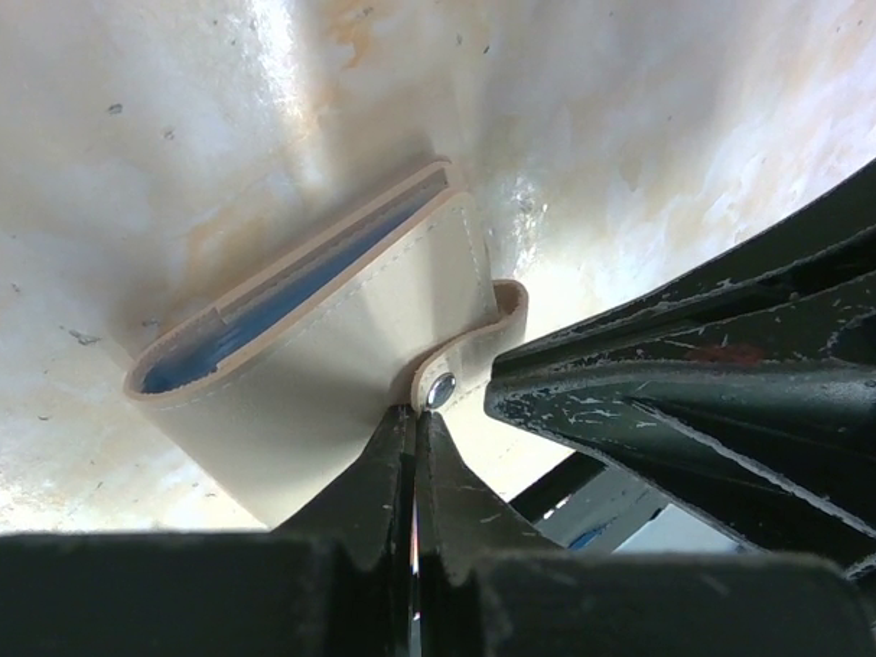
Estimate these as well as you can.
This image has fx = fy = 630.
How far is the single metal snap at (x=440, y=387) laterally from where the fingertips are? Roughly 0.7 cm to the right.
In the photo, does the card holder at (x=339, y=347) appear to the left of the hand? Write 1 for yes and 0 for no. 1
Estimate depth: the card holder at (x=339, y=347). Roughly 12.3 cm from the viewpoint.
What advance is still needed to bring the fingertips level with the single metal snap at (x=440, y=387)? 0.5 cm ahead.
